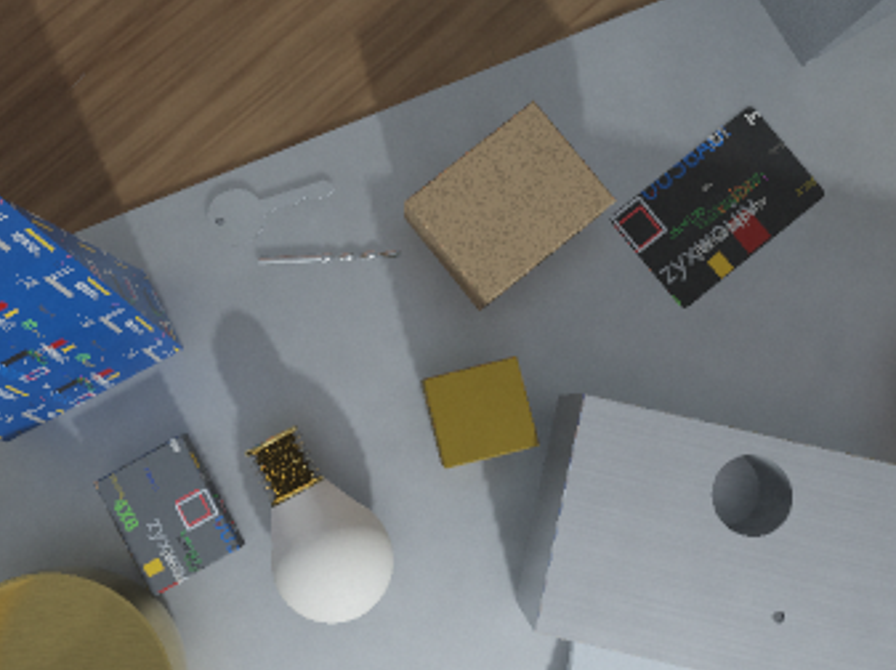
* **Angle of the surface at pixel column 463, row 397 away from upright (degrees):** 90°
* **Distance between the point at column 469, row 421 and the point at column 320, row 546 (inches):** 3.1 inches
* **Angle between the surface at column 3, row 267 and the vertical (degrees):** 11°
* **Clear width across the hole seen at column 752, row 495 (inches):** 1.2 inches
